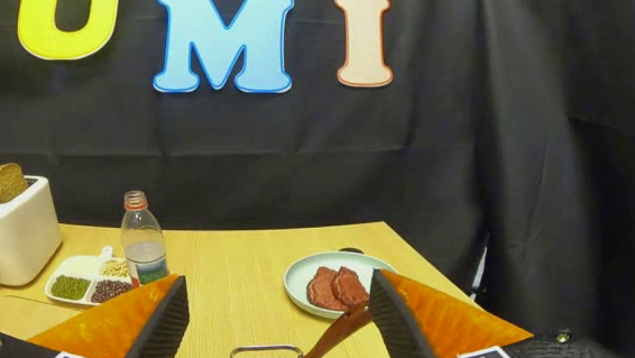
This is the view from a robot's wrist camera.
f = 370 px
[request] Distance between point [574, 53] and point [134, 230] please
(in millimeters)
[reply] 1045 millimeters
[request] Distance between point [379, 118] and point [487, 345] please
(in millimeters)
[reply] 902 millimeters
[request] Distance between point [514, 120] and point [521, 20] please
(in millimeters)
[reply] 327 millimeters
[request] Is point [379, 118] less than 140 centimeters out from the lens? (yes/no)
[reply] yes
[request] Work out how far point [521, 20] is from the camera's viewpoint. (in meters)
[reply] 0.820 meters
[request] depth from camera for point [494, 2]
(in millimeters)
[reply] 879 millimeters
